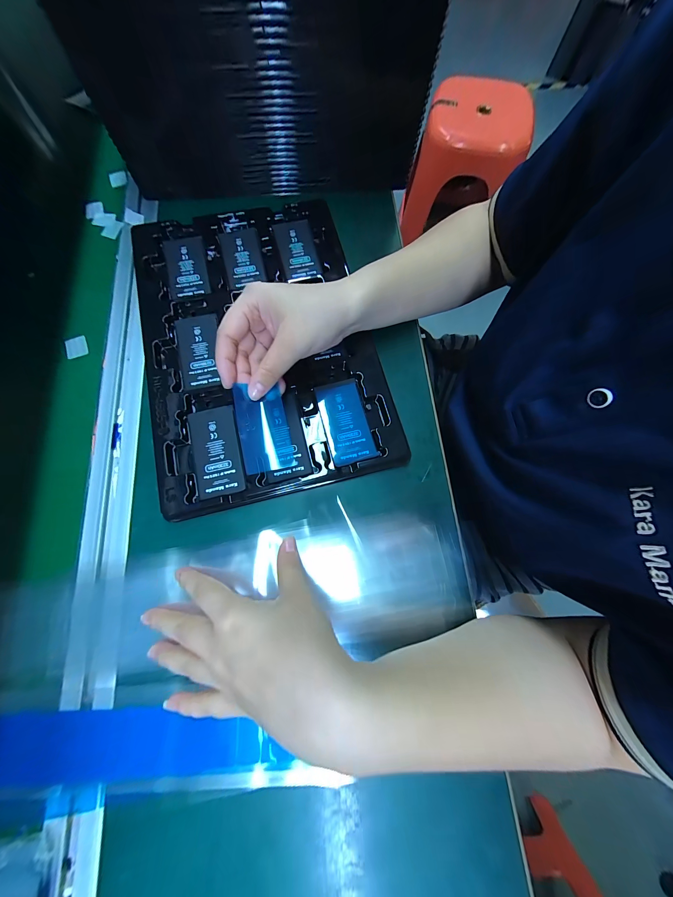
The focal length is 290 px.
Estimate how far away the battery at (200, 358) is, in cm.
29.2
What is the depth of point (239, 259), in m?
0.323
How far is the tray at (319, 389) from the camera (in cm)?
30.1
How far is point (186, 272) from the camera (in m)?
0.317
